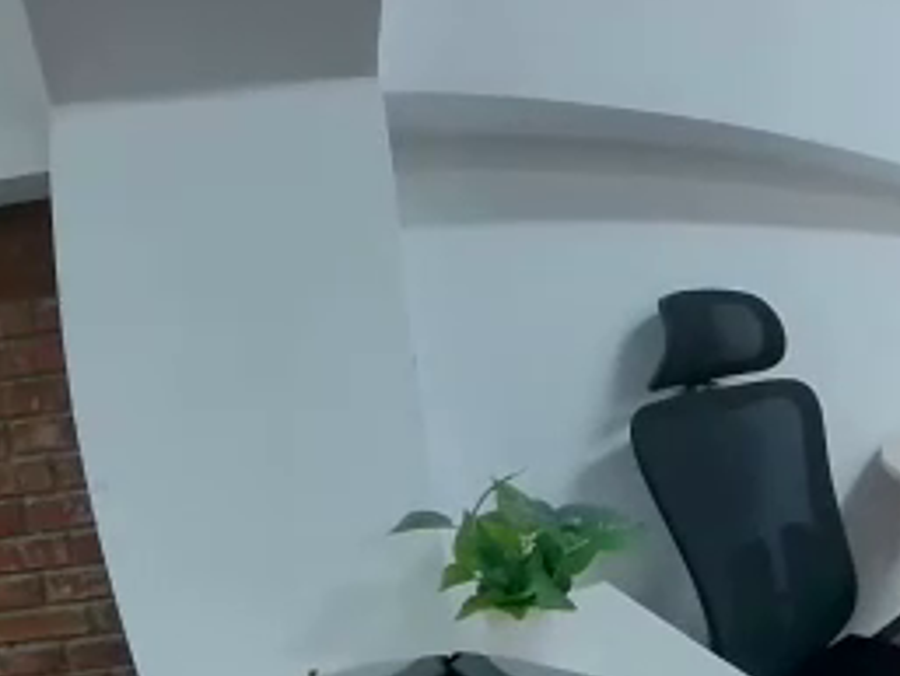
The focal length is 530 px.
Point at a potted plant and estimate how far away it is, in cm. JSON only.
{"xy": [520, 555], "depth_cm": 56.6}
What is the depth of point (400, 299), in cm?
63.2
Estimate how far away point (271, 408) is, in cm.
59.1
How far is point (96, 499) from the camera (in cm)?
53.4
